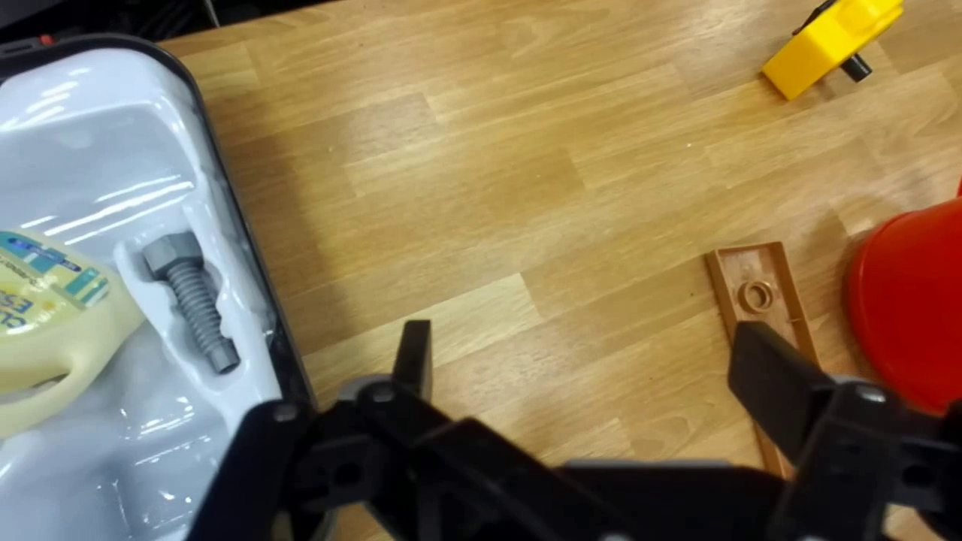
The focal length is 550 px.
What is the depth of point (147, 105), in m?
0.210
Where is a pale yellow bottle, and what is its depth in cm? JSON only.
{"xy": [71, 316], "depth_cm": 18.8}
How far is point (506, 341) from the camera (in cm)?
26.6
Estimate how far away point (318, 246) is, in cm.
26.2
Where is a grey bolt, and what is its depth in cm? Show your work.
Position in the image: (171, 254)
Endpoints: (166, 235), (210, 363)
Size in the image = sqrt((210 - 166)^2 + (363 - 235)^2) = 135 px
Real size: about 4.9 cm
Depth = focal length * real size / size in the image = 550 * 4.9 / 135 = 20.0 cm
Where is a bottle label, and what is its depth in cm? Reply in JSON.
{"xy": [51, 282], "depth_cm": 18.9}
